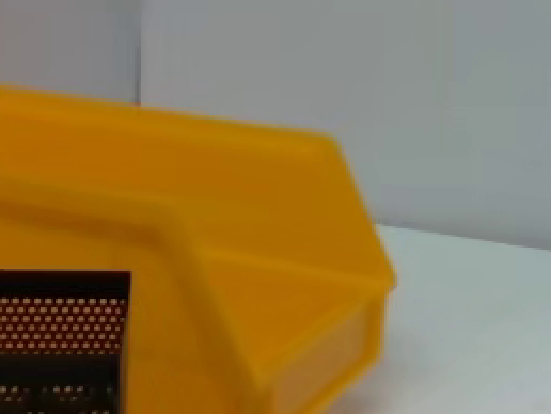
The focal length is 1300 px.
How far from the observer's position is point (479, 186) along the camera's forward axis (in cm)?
87.1

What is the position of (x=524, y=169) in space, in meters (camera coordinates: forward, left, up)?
(0.858, -0.166, 0.024)

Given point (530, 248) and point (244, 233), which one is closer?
point (244, 233)

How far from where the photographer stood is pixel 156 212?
459 mm

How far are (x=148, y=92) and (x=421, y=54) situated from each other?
20.2cm

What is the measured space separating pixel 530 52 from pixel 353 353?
1.163ft

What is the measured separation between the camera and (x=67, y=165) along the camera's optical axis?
0.62 meters

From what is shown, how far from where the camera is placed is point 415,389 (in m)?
0.62

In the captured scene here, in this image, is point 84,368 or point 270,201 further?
point 270,201

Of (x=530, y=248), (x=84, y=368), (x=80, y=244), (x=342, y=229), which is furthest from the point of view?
(x=530, y=248)

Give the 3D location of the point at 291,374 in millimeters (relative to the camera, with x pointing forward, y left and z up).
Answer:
(491, -6, -62)

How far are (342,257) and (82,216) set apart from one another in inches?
5.67

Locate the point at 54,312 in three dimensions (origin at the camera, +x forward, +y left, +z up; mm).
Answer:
(417, 68, -32)

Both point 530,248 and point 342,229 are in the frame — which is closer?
point 342,229

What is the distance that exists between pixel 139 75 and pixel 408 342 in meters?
0.34

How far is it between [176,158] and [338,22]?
12.13 inches

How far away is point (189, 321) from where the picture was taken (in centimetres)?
46.7

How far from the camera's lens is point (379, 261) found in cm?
57.2

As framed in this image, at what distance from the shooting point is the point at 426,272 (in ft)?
2.61

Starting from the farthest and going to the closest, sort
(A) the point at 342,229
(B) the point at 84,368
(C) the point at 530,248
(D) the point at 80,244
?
(C) the point at 530,248, (A) the point at 342,229, (D) the point at 80,244, (B) the point at 84,368

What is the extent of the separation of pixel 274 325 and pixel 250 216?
50 mm

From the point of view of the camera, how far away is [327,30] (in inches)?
34.64

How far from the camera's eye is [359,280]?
0.57 m
